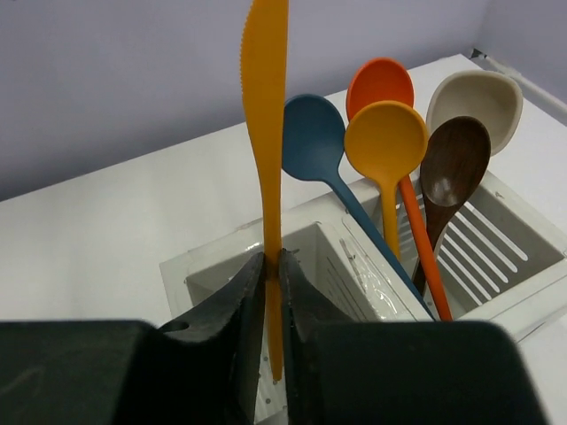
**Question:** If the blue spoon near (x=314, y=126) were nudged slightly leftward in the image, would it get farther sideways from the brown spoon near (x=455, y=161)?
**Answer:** yes

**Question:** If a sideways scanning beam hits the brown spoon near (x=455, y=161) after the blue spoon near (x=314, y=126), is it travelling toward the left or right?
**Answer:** right

